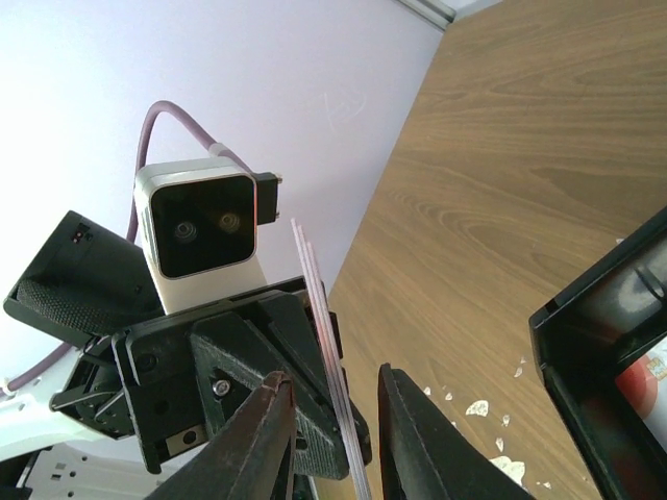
1. The spot at (483, 159) and the spot at (354, 60): which is further from the camera?
A. the spot at (354, 60)
B. the spot at (483, 159)
A.
2. Need the farther of the spot at (207, 92) and the spot at (469, 142) from the camera.
A. the spot at (469, 142)
B. the spot at (207, 92)
B.
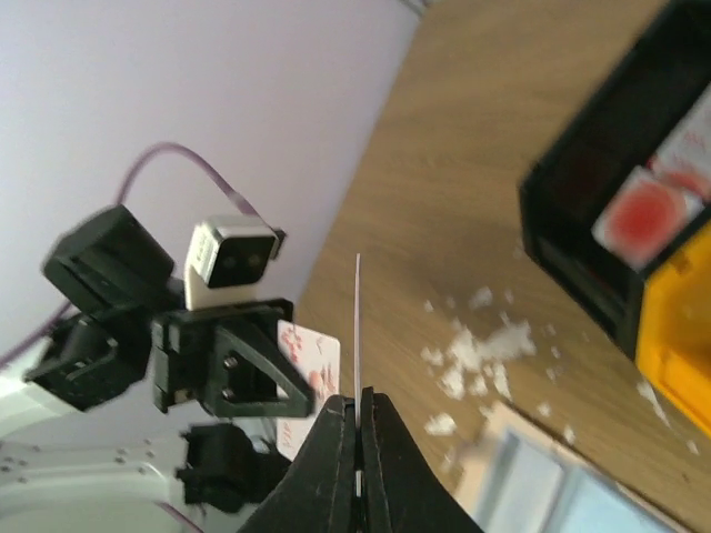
3. The spot at (512, 100) and the spot at (29, 402): which is further from the camera?
A. the spot at (29, 402)
B. the spot at (512, 100)
B.
4. Need the farther of the spot at (342, 90) and the spot at (620, 170) from the camera.
A. the spot at (620, 170)
B. the spot at (342, 90)
B.
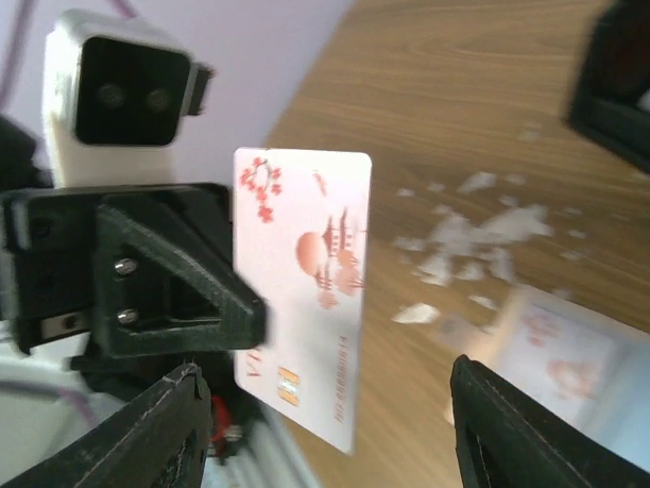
5. The spot at (183, 296) and the spot at (567, 419): which is further from the camera?
A. the spot at (567, 419)
B. the spot at (183, 296)
A.
6. Need the farther of the spot at (91, 129) and the spot at (134, 15) from the camera.
A. the spot at (134, 15)
B. the spot at (91, 129)
A.
